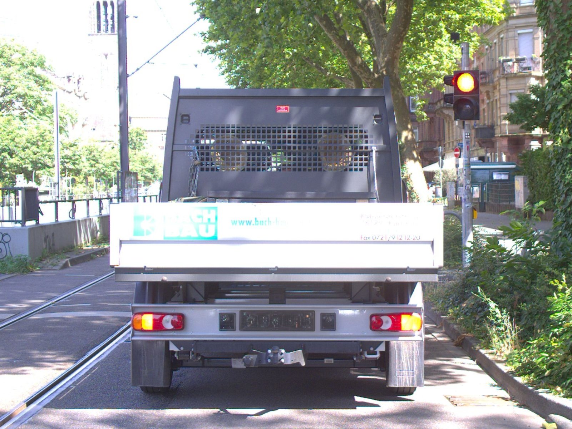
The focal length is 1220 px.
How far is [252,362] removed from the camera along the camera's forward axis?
887cm

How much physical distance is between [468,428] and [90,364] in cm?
390

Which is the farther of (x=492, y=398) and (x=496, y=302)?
(x=496, y=302)

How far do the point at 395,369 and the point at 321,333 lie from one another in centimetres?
93

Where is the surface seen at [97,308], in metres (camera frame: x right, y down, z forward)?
(-2.33, 1.15, 15.13)

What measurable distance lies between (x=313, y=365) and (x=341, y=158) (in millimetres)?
1959

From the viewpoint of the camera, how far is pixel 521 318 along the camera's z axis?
37.1 feet

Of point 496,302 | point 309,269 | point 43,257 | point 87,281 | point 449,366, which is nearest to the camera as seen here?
point 309,269

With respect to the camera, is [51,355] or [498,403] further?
[51,355]

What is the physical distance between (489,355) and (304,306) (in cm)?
223

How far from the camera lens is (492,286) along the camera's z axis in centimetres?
1255

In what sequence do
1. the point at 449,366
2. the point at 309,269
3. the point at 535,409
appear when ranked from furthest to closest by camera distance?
1. the point at 449,366
2. the point at 535,409
3. the point at 309,269

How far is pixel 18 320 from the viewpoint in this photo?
1408 cm

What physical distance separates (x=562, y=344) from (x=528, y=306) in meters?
2.66

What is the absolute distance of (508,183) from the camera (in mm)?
53738

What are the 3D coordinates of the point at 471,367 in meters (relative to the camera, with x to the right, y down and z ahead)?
(1.55, 1.27, 10.23)

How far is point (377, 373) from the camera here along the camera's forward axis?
9826 millimetres

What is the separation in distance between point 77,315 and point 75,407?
604cm

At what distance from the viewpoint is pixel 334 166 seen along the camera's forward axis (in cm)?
1001

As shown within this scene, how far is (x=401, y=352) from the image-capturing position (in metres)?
8.29

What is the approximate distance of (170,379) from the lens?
8.41 m

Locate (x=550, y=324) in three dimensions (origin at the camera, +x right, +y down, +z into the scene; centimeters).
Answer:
(226, 93, 1044)

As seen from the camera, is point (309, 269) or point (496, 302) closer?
point (309, 269)
